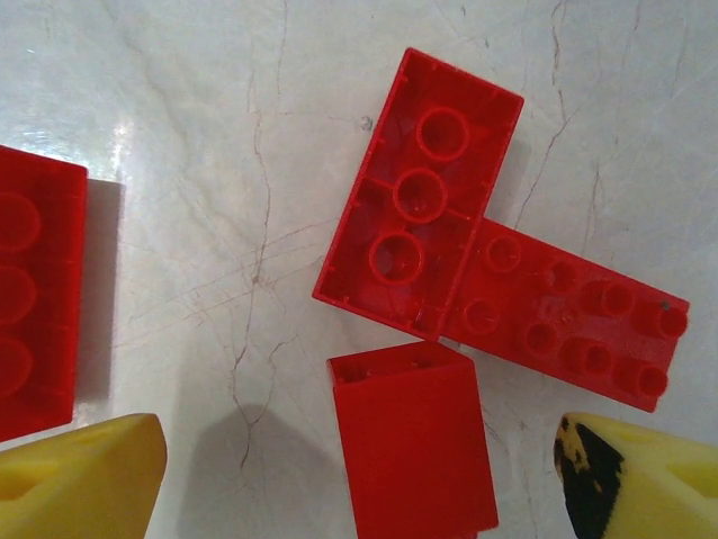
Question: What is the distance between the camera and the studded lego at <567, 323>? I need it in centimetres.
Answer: It's 11.2 cm away.

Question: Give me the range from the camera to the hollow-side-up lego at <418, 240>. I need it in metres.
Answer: It's 0.104 m away.

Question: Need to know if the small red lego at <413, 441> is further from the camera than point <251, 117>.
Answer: No

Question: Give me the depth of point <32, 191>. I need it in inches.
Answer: Looks like 3.9 in.

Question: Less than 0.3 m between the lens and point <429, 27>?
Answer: Yes

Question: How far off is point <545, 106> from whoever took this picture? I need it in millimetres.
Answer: 132 mm or so.

